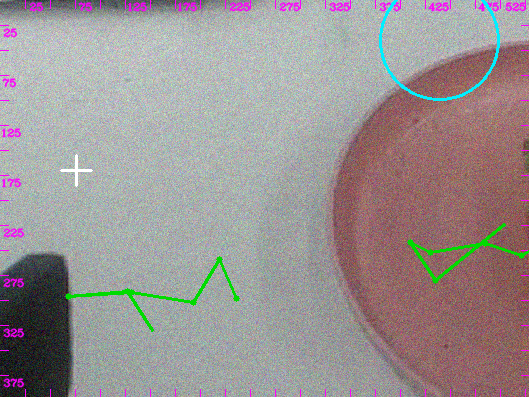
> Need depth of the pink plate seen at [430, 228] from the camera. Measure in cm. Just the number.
42.2
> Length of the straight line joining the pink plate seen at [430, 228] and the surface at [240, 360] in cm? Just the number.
10.3
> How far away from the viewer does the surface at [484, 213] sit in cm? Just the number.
42.0
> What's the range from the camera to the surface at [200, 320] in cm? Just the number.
41.7
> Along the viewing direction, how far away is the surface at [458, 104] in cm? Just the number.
45.3
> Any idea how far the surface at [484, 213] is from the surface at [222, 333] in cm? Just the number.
12.9
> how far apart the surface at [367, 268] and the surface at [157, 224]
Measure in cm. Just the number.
10.5
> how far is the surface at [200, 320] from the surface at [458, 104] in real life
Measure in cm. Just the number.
16.3
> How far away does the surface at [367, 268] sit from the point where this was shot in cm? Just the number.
41.3
